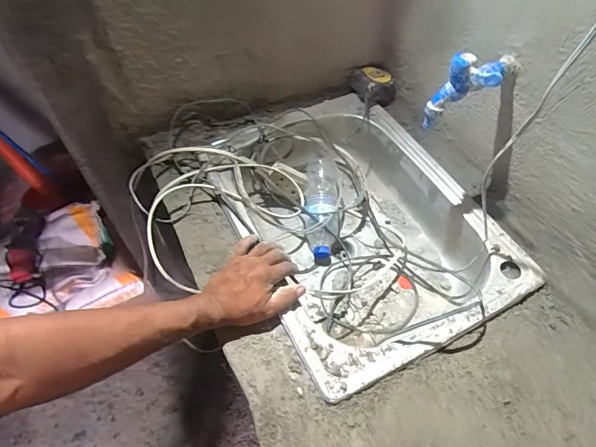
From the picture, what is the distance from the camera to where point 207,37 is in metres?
0.697

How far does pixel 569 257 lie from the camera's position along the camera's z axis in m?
0.620

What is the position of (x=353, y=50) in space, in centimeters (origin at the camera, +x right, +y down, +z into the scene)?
(11.8, -36.7, 85.3)

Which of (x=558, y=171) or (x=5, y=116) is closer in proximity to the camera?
(x=558, y=171)

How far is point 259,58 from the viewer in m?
0.765

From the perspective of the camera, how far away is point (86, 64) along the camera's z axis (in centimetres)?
63.5

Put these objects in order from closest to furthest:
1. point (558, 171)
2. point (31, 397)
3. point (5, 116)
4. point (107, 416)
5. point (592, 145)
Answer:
point (31, 397) < point (592, 145) < point (558, 171) < point (107, 416) < point (5, 116)

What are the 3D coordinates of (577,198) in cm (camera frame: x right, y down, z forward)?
(41.1, -3.7, 57.7)

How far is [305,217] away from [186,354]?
909 mm

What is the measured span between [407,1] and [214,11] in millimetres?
370

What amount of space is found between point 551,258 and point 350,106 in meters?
0.483

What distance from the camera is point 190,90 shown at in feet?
2.449

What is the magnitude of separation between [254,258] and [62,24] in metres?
0.447

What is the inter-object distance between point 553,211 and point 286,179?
0.467 meters

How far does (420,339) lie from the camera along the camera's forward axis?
54.3 cm

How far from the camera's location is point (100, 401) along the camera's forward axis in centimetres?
136.5

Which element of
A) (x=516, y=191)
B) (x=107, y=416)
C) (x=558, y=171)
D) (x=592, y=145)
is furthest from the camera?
(x=107, y=416)

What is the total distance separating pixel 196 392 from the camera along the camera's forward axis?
137.0cm

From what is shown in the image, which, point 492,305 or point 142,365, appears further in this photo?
point 142,365

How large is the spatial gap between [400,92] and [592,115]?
0.411 meters

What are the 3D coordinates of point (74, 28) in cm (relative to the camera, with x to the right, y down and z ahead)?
(-33.4, -29.2, 61.5)

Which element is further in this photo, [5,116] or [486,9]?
[5,116]

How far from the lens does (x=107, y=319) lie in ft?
1.388
